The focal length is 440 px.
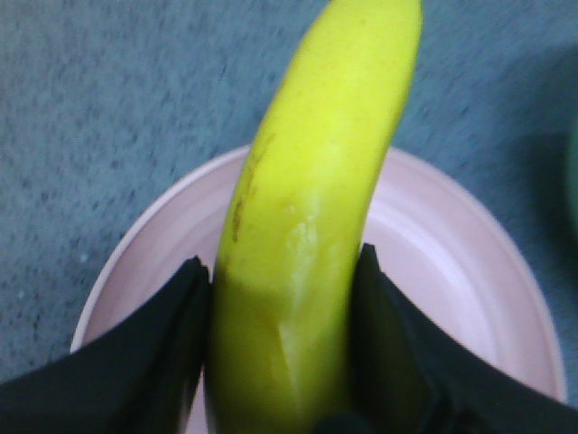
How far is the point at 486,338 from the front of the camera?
0.199 meters

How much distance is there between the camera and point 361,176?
0.113m

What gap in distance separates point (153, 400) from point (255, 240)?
0.043 metres

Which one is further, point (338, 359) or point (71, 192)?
point (71, 192)

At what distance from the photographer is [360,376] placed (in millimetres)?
108

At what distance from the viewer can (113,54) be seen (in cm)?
22.6

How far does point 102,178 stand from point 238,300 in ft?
0.417

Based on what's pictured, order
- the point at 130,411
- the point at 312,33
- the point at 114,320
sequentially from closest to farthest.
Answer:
the point at 130,411, the point at 312,33, the point at 114,320

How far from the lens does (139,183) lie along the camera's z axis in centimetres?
20.7

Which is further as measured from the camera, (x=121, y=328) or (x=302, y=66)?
(x=302, y=66)

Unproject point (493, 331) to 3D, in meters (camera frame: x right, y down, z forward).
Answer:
(0.091, 0.060, 0.199)

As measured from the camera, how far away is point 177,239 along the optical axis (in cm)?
18.8

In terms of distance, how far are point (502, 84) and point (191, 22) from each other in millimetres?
185

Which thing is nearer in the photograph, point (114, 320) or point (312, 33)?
point (312, 33)

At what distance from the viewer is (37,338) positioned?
176 mm

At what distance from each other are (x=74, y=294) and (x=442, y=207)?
0.543ft

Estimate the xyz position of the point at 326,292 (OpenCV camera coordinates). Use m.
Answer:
(0.009, 0.023, 0.106)

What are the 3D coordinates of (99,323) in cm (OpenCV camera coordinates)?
(-7.0, 4.6, 16.4)

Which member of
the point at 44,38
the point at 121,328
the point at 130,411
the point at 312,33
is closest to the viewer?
the point at 130,411

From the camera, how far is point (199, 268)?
0.113 metres

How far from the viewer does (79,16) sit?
22.9cm

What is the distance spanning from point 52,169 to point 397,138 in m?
0.172

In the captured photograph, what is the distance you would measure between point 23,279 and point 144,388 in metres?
0.143
